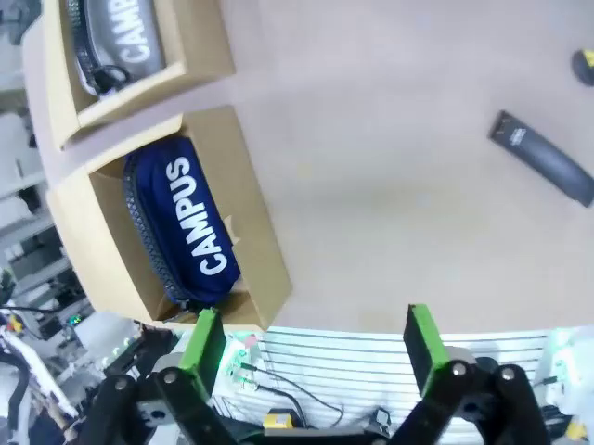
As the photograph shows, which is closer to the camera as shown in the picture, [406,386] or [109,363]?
[406,386]

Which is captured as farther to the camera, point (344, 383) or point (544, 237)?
point (344, 383)

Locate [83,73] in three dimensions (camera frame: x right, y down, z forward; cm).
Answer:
(-25.1, -18.2, 30.4)

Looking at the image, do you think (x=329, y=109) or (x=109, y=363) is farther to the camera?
(x=109, y=363)

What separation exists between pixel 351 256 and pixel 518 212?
0.192m

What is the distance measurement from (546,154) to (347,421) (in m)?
0.723

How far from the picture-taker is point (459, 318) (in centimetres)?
35.8

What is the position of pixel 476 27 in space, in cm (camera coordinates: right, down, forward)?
(16.5, -18.6, 23.5)

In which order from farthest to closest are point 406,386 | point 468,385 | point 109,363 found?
1. point 109,363
2. point 406,386
3. point 468,385

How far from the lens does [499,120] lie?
0.261 m

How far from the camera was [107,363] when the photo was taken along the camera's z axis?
6.366 ft

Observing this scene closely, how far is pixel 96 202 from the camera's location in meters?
0.373

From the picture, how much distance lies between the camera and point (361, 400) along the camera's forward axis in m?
0.665

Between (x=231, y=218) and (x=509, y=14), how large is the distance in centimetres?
33.9

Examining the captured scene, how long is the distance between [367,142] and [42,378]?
8.322 feet

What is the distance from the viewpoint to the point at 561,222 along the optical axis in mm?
273

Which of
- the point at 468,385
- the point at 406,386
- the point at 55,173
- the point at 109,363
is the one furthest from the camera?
the point at 109,363

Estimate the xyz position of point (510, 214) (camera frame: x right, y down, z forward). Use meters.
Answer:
(0.217, -0.015, 0.293)

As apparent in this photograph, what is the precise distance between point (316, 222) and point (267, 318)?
0.120 m

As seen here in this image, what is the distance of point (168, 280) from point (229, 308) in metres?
0.086

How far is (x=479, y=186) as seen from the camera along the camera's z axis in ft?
0.968

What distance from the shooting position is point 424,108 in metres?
0.286

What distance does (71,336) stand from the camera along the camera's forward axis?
5.947 ft
